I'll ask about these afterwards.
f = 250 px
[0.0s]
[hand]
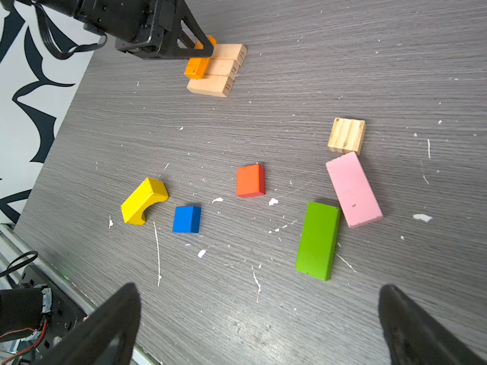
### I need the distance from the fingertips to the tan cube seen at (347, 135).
18.2 centimetres

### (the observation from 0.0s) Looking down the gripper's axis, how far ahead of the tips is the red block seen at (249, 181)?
17.2 centimetres

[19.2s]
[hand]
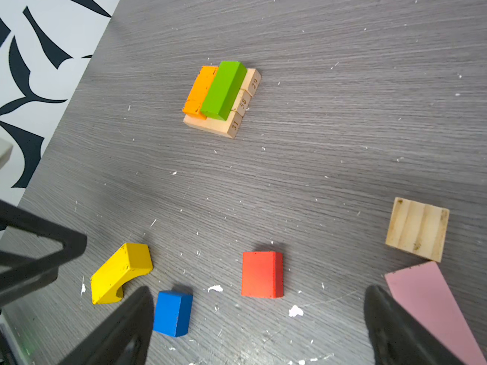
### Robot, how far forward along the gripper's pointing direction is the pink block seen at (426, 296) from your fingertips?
2.7 centimetres

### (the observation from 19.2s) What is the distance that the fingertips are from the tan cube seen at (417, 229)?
11.1 centimetres

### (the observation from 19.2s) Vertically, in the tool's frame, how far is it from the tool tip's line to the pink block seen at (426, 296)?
Down: 4.1 centimetres

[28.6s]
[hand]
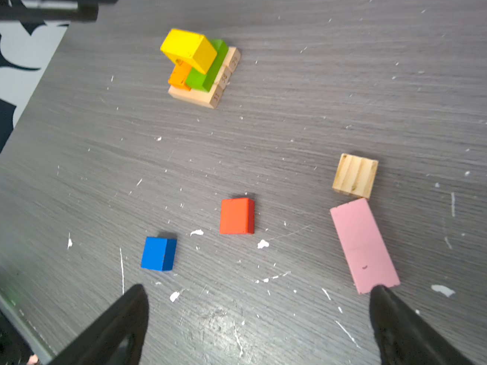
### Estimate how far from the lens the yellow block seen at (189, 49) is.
26.4 centimetres

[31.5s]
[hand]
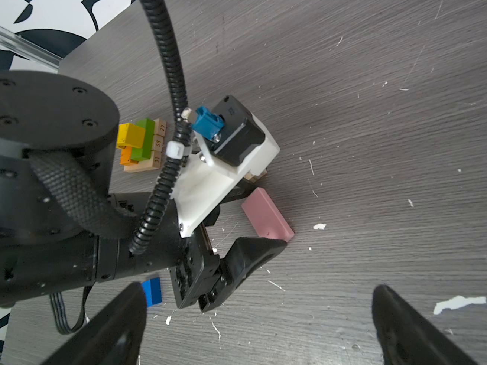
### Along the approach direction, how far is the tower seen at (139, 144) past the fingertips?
27.1 centimetres

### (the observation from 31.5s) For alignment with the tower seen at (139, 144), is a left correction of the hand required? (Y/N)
Y

